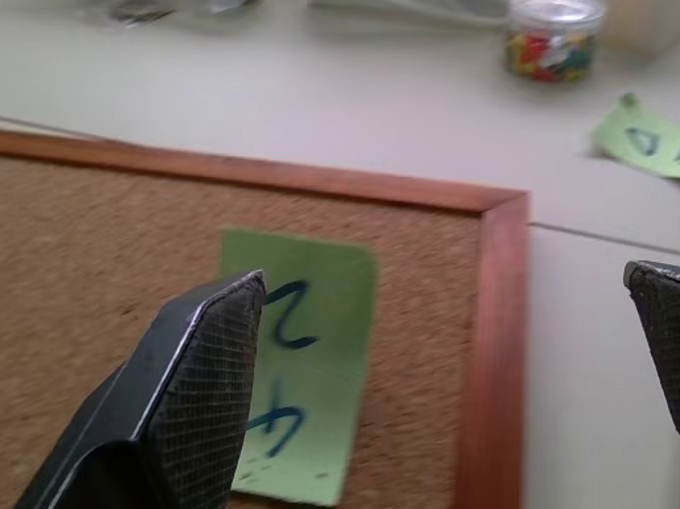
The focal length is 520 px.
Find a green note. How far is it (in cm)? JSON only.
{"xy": [319, 304], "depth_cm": 15.7}
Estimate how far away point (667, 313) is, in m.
0.088
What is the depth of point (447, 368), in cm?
16.3
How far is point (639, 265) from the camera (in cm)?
9.7
